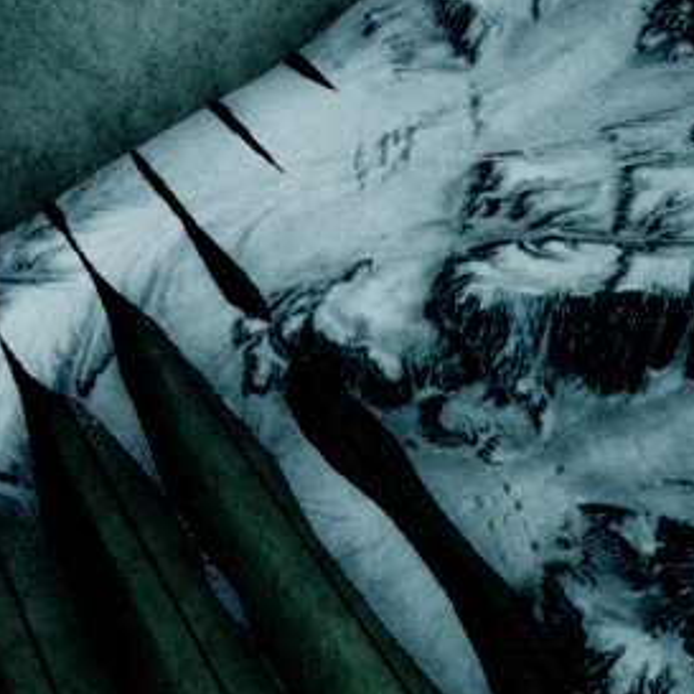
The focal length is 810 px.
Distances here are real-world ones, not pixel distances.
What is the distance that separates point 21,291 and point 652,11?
1.29 meters

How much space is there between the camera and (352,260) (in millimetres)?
1476

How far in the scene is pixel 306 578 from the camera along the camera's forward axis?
124 centimetres

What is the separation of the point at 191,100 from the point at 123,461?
0.80m

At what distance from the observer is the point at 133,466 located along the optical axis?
1.45m

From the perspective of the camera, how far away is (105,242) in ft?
5.27

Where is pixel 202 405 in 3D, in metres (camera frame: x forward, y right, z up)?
(1.42, -0.26, -0.10)

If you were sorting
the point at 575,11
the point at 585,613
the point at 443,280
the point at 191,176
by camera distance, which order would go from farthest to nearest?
the point at 191,176 > the point at 575,11 > the point at 443,280 > the point at 585,613

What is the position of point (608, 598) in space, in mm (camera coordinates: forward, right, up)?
(1117, 337, -320)

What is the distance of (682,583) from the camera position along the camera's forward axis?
3.47 feet

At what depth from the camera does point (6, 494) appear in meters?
1.43

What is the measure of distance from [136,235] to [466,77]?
0.73 m

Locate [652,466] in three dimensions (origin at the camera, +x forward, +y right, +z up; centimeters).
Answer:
(118, 42, -16)

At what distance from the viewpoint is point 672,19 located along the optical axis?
139cm

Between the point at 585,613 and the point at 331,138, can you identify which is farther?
the point at 331,138

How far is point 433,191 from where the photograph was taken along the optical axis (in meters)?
1.48

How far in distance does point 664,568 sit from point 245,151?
3.59 feet

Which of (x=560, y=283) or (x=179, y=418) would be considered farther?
(x=179, y=418)

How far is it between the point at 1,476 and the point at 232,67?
0.96 m

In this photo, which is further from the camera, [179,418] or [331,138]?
[331,138]

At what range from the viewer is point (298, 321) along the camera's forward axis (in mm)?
1402

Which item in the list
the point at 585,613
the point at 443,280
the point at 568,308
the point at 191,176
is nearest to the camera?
the point at 585,613

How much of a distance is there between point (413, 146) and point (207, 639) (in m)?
0.93
